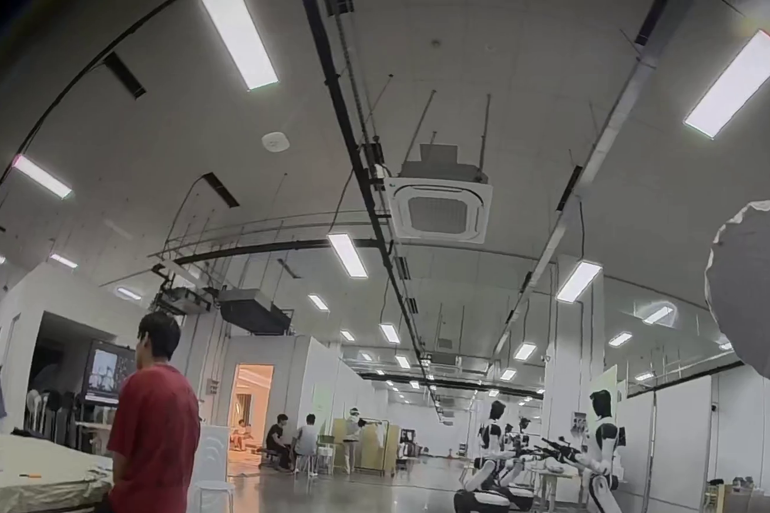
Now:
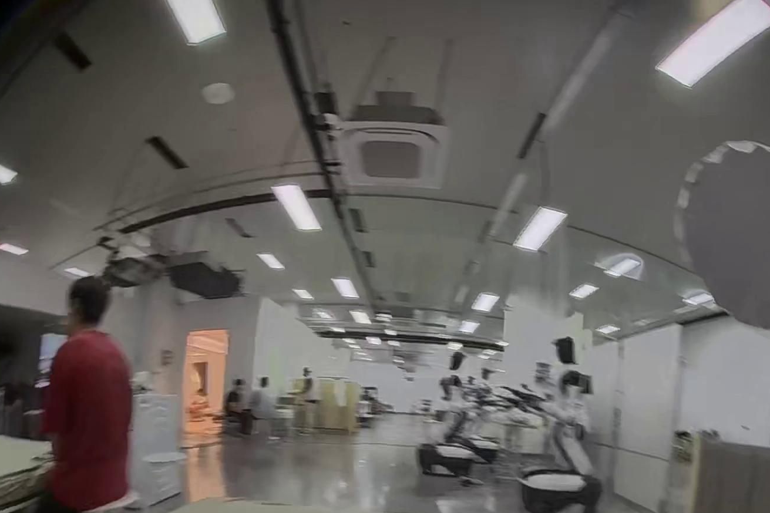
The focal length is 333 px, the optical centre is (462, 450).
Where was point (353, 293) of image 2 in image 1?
[397, 338]
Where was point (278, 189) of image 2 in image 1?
[329, 237]
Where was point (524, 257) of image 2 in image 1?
[562, 307]
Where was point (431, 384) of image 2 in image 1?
[469, 429]
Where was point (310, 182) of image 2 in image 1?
[360, 232]
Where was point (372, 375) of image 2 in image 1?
[410, 418]
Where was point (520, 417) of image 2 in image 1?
[555, 467]
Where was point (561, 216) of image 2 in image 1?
[598, 268]
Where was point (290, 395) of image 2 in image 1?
[331, 434]
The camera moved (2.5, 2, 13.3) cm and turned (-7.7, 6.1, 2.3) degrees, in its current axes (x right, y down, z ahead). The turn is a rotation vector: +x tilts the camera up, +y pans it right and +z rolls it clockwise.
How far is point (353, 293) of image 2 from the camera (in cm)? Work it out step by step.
In image 1: (397, 338)
Lens distortion: too large to triangulate
Estimated depth ≈ 748.0 cm
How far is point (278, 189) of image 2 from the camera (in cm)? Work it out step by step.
In image 1: (329, 237)
Lens distortion: too large to triangulate
Estimated depth ≈ 283.0 cm
